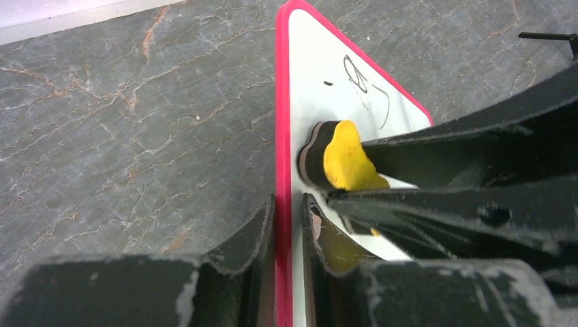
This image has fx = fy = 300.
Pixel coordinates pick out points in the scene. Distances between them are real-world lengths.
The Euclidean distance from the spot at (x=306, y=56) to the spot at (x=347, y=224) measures 10.1 cm.
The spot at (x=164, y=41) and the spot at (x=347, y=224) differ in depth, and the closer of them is the spot at (x=347, y=224).
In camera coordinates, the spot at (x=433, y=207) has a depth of 11.7 cm.
